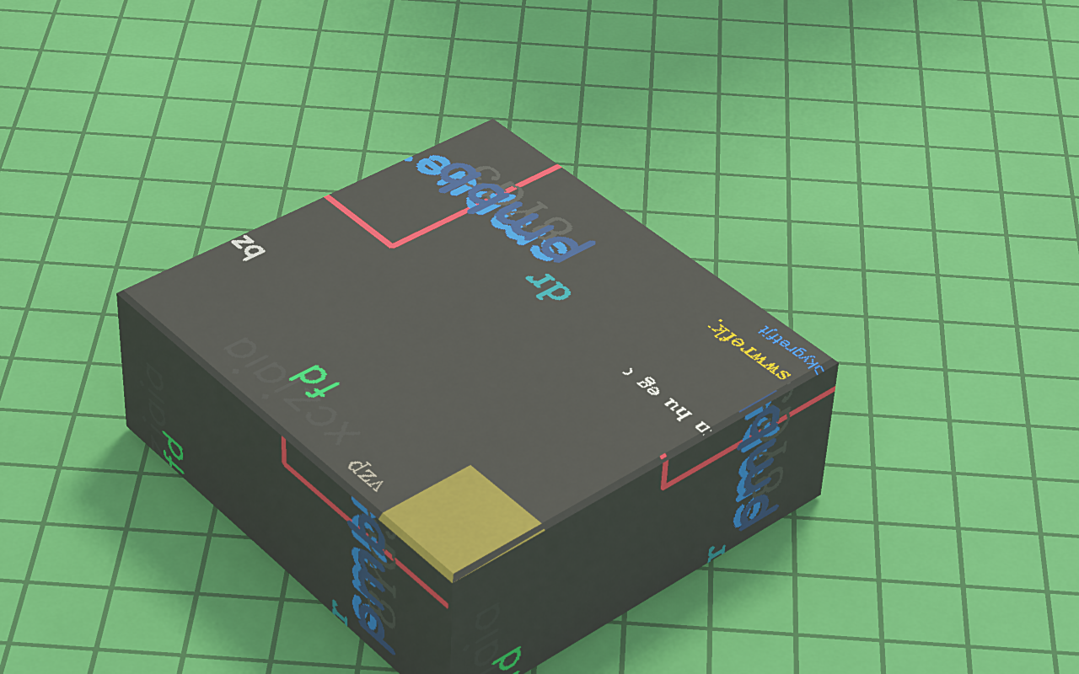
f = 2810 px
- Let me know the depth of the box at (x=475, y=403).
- Approx. 427 mm.
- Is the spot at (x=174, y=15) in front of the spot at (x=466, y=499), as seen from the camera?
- Nope.
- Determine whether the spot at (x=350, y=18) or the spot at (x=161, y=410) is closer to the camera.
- The spot at (x=161, y=410).
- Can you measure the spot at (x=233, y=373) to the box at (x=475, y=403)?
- Approx. 38 mm.
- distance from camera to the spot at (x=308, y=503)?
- Approx. 423 mm.
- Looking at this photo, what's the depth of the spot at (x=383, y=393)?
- Approx. 428 mm.
